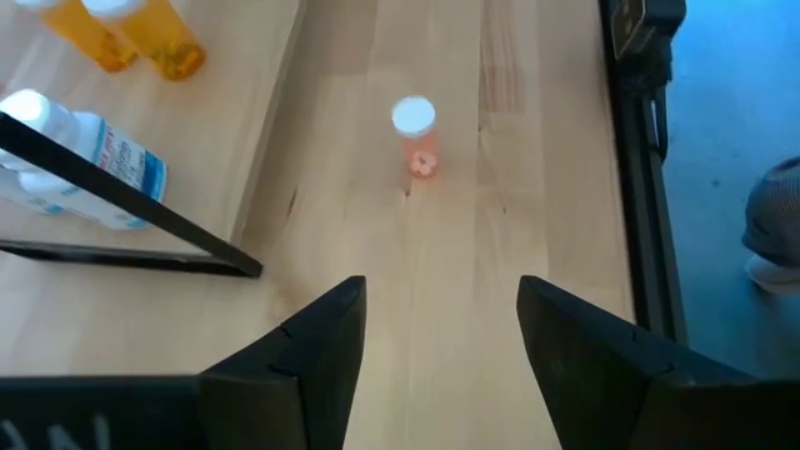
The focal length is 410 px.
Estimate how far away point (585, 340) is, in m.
0.07
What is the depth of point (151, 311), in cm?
29.1
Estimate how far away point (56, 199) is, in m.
0.23
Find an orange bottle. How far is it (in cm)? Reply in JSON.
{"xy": [143, 20], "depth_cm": 26.3}
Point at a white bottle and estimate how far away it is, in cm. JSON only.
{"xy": [79, 130], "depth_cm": 21.3}
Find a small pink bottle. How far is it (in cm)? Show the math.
Position in the image: (413, 111)
Endpoints: (401, 138), (435, 136)
Apparent span = √((435 - 401)² + (138 - 136)²) = 34 px
Actual span ≈ 2.2 cm
Distance = focal length × actual span / apparent span = 410 × 2.2 / 34 = 26.5 cm
